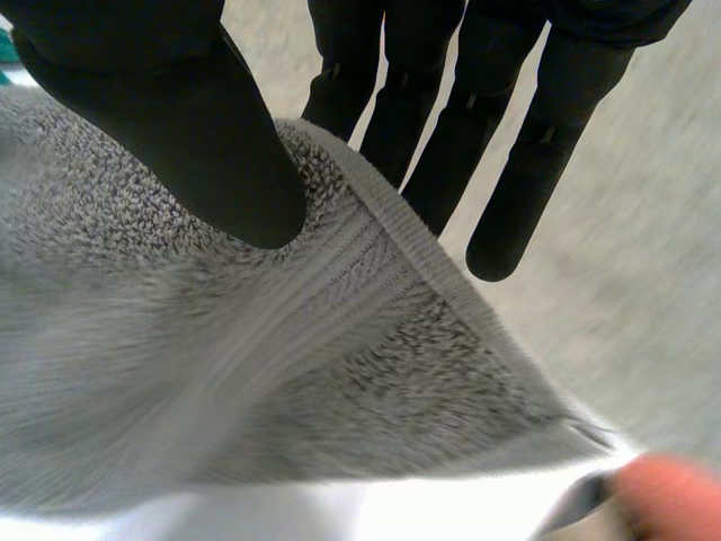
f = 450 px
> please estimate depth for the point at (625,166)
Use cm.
55.3 centimeters.
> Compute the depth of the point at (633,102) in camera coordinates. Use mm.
The depth is 539 millimeters.
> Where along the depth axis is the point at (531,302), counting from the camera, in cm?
Depth: 62.3 centimeters.
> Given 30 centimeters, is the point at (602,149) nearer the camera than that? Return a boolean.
false
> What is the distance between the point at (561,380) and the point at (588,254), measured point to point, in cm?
Roughly 18.1 centimeters.
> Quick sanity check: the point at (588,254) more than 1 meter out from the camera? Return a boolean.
false
